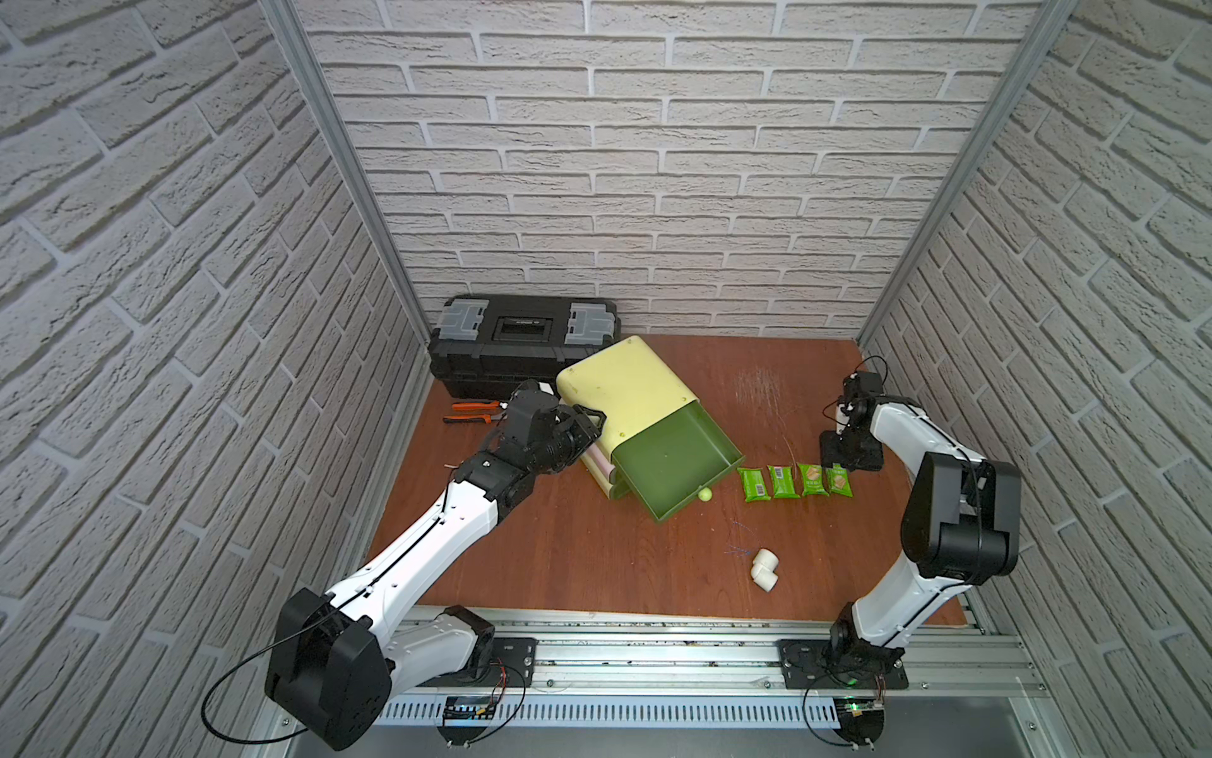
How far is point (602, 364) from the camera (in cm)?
88.3
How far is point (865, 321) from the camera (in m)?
1.219
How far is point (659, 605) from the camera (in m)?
0.820
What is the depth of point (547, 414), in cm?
60.7
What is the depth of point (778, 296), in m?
1.164
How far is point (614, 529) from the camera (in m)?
0.905
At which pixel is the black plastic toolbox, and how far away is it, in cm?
(480, 347), 97.2 cm
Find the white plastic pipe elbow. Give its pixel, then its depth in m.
(765, 563), 0.836 m
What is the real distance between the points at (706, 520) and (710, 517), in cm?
1.1
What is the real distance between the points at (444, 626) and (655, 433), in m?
0.421
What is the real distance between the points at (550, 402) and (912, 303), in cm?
92.4
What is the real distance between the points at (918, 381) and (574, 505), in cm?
82.5
